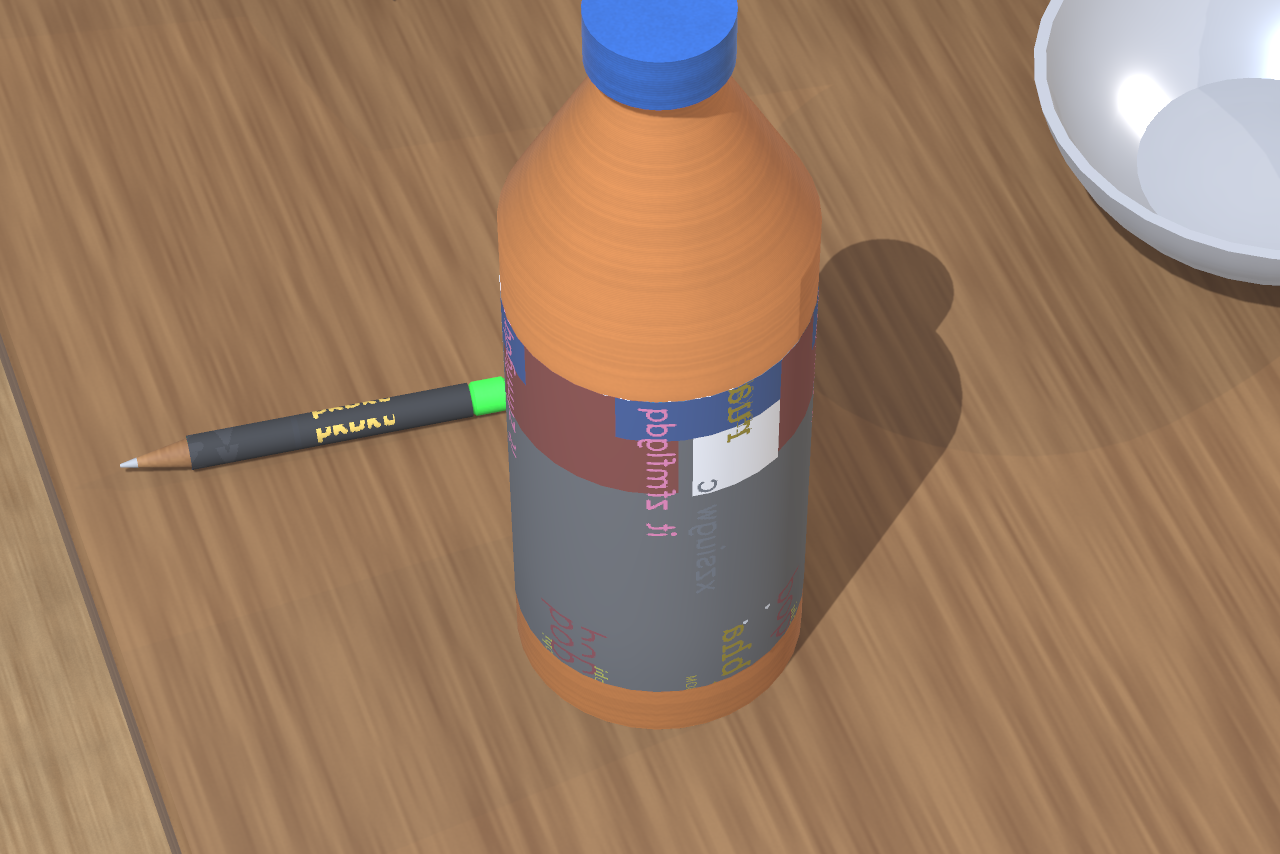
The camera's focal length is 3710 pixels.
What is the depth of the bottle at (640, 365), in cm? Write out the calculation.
True size ~ 6.5 cm
Endpoints: (504, 365), (814, 365)
Apparent size = 814 - 504 = 310 px
Depth = focal length * true size / apparent size = 3710 * 6.5 / 310 = 77.8 cm
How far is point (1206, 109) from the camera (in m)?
0.96
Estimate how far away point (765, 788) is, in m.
0.83
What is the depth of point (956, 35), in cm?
98.0
